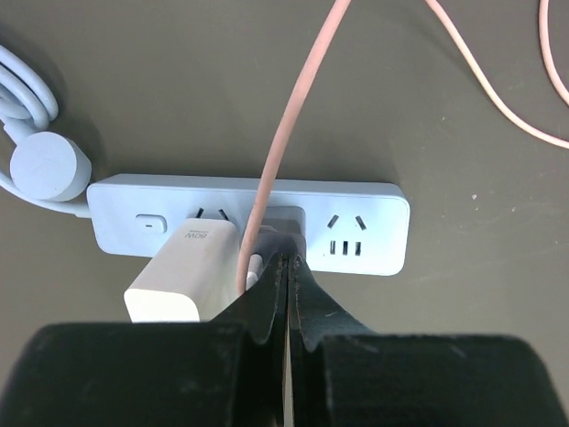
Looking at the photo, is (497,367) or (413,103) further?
(413,103)

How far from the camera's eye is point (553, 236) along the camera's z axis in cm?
18.7

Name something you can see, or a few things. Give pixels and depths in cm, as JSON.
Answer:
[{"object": "white cube adapter", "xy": [186, 270], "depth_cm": 14.6}, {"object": "light-blue power strip", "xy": [355, 209], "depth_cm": 17.2}, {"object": "dark grey plug", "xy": [282, 230], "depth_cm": 15.7}, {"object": "round white plug", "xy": [49, 165], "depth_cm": 18.9}]

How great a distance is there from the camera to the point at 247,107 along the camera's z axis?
0.191 metres

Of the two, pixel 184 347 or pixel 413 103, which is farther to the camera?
pixel 413 103

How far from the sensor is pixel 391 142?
0.605 feet

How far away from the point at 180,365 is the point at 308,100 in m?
0.170

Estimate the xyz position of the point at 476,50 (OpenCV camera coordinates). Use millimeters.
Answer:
(89, -75, 163)

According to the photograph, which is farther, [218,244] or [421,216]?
[421,216]

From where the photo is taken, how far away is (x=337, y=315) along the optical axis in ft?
0.274

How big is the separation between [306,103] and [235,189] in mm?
57

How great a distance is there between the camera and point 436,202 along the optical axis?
0.191 m

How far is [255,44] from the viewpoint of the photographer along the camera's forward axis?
17.9cm

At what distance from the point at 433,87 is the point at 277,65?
7.8 centimetres

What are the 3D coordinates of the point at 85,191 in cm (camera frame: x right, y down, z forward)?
(-11.9, -1.3, 21.3)

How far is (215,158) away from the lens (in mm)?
204

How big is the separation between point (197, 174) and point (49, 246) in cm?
13.0

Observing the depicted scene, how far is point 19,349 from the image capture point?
29.5 cm
